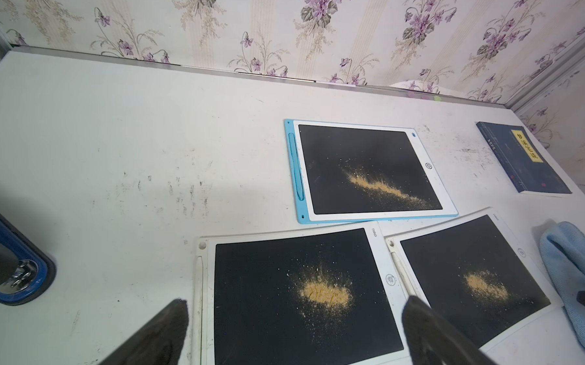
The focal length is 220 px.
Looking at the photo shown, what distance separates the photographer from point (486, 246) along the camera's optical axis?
1.147ft

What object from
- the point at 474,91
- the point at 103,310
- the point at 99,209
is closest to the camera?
the point at 103,310

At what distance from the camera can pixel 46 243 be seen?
0.760 ft

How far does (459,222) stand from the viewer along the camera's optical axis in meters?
0.363

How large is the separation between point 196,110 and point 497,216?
21.93 inches

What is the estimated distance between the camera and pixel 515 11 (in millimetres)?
467

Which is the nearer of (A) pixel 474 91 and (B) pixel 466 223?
(B) pixel 466 223

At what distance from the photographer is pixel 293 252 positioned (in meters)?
0.278

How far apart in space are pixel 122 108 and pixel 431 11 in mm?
599

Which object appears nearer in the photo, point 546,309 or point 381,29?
point 546,309

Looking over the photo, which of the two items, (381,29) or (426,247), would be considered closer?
(426,247)

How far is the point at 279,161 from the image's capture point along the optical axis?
34.8 centimetres

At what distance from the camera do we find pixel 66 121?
30.7cm

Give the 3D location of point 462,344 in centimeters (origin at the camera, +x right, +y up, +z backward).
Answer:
(5.2, -4.6, -6.5)

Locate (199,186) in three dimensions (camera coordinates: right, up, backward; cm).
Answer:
(-12.6, -0.5, -29.9)

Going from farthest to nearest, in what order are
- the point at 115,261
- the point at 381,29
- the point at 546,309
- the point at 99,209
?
the point at 381,29
the point at 546,309
the point at 99,209
the point at 115,261

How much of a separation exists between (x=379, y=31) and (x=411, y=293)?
0.470 metres

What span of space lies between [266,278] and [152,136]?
0.251 m

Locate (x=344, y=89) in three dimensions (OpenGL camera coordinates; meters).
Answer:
(0.117, 0.194, -0.490)

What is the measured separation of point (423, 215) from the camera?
1.152 ft

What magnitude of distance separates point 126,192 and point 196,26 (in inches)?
11.66

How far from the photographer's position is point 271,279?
25.7cm

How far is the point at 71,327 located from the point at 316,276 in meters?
0.243
